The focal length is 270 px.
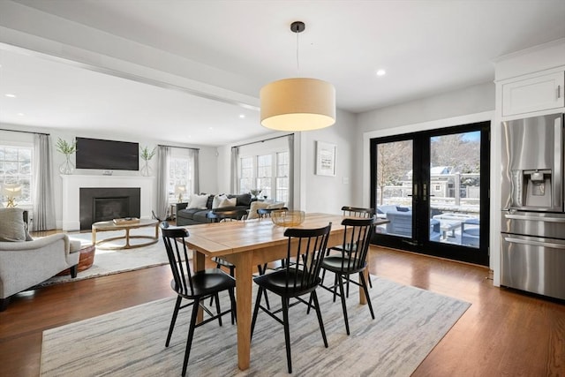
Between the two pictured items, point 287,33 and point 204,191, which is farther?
point 204,191

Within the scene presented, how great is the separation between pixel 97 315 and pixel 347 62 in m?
3.65

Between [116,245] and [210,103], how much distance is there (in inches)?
120

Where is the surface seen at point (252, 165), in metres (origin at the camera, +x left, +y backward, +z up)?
(0.90, -8.16, 0.70)

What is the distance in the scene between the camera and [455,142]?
13.5ft

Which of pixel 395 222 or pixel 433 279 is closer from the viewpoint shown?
pixel 433 279

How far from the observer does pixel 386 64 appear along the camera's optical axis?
3227 millimetres

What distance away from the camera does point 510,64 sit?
300 cm

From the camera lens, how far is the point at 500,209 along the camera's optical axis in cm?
309

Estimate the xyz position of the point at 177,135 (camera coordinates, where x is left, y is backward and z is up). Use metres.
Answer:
(3.03, -7.68, 1.52)

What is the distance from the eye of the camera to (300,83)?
209cm

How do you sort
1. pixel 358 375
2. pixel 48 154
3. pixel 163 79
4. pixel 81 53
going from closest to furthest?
1. pixel 358 375
2. pixel 81 53
3. pixel 163 79
4. pixel 48 154

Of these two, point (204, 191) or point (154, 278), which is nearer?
point (154, 278)

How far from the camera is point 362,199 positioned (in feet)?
17.2

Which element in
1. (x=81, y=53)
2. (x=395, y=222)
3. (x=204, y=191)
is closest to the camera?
(x=81, y=53)

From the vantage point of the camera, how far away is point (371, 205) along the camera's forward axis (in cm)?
515

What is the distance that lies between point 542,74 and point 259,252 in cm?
348

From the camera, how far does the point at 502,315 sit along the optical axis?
2416 millimetres

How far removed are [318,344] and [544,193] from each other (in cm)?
285

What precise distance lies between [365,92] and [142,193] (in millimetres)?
6793

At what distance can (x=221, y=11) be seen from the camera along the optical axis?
2254 mm

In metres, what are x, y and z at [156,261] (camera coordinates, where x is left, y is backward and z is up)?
(1.85, -3.93, -1.08)

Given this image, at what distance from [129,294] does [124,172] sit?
6.02m
